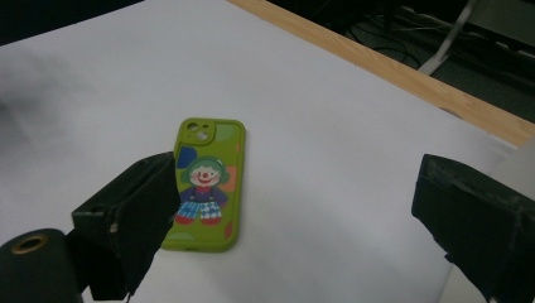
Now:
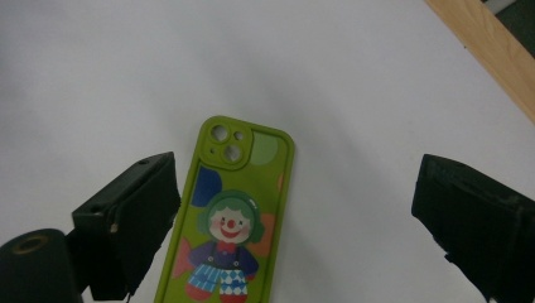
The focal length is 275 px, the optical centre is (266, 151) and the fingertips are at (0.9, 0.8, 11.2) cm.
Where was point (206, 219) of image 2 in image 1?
[187, 174]
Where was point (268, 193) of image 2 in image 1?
[229, 155]
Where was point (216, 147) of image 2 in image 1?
[191, 134]
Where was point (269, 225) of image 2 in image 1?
[233, 172]
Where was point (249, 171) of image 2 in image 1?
[215, 144]
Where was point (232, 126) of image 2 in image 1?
[201, 122]
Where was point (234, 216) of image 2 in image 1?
[207, 170]
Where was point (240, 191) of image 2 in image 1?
[210, 155]
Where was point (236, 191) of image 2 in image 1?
[207, 156]
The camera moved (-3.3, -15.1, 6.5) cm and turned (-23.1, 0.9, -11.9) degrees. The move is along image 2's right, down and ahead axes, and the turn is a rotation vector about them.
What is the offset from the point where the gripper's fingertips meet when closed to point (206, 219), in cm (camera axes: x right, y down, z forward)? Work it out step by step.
Same point in image 1: (187, 174)
Lens distortion: small
Corrected for the turn = (187, 174) rotated by (23.1, -0.9, 11.9) degrees = (186, 42)
Shift in y = 42 - 219 = -177 px
Pixels from centre = 42 - 151 = -109 px
Depth = (focal length * move down - pixels from centre * move ahead) / shift = (275 * (-15.1) - (-109) * 6.5) / (-177) = (-4152.5 - (-708.5)) / (-177) = -3444 / (-177) = 19.5 cm
Right of the camera = (x - centre x) * depth / focal length = (206 - 266) * 19.5 / 275 = -4.3 cm
Down from the camera = (y - centre y) * depth / focal length = (219 - 151) * 19.5 / 275 = 4.8 cm
From the fingertips = (right, down, depth) - fingertips = (-4.3, 4.8, 19.5) - (0.9, 0.8, 11.2) = (-5.2, 4.0, 8.3) cm
Would the fingertips close on that exact spot? no
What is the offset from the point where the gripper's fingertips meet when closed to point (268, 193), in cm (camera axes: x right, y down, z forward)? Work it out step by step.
Same point in image 1: (229, 155)
Lens distortion: small
Corrected for the turn = (229, 155) rotated by (23.1, -0.9, 11.9) degrees = (233, 30)
Shift in y = 30 - 193 = -163 px
Pixels from centre = 30 - 151 = -121 px
Depth = (focal length * move down - pixels from centre * move ahead) / shift = (275 * (-15.1) - (-121) * 6.5) / (-163) = (-4152.5 - (-786.5)) / (-163) = -3366 / (-163) = 20.7 cm
Right of the camera = (x - centre x) * depth / focal length = (268 - 266) * 20.7 / 275 = 0.2 cm
Down from the camera = (y - centre y) * depth / focal length = (193 - 151) * 20.7 / 275 = 3.2 cm
From the fingertips = (right, down, depth) - fingertips = (0.2, 3.2, 20.7) - (0.9, 0.8, 11.2) = (-0.7, 2.4, 9.5) cm
Would the fingertips close on that exact spot? no
